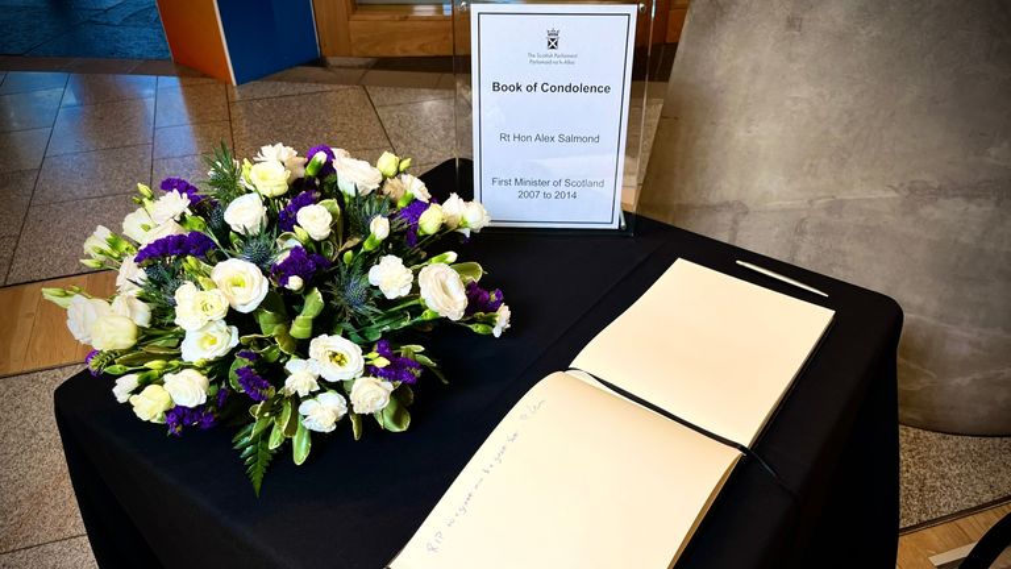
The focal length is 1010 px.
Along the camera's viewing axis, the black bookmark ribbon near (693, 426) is 109.9 cm out.
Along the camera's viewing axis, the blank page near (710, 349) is 120.0 cm out.
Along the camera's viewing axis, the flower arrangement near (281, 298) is 107.6 cm out.
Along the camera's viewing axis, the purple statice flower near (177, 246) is 107.7 cm out.
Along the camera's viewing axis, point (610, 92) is 137.9 cm out.
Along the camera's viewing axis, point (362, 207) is 118.9 cm out.
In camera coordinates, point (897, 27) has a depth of 168.7 cm.
